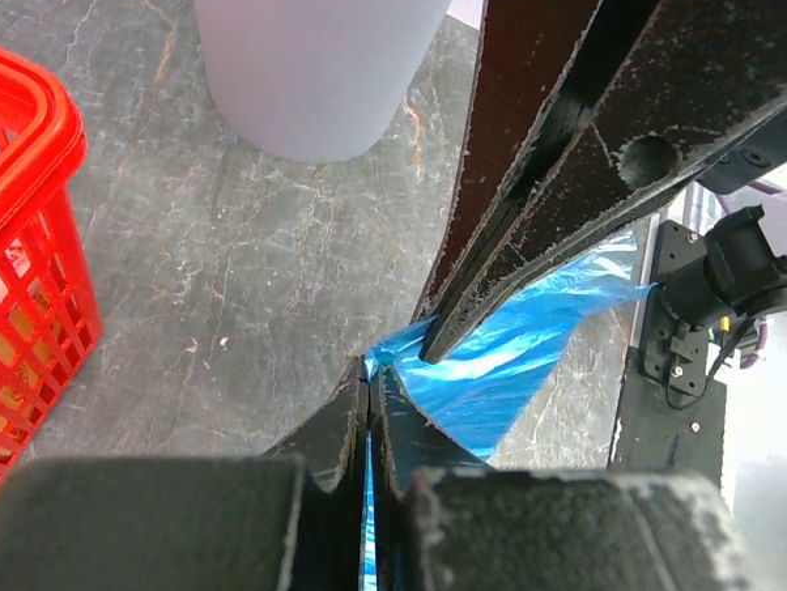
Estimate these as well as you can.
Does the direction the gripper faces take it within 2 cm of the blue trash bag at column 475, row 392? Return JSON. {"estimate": false}
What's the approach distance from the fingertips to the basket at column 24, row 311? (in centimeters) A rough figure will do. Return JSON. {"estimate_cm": 8}
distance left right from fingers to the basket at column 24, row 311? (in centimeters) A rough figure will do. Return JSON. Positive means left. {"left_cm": 18}
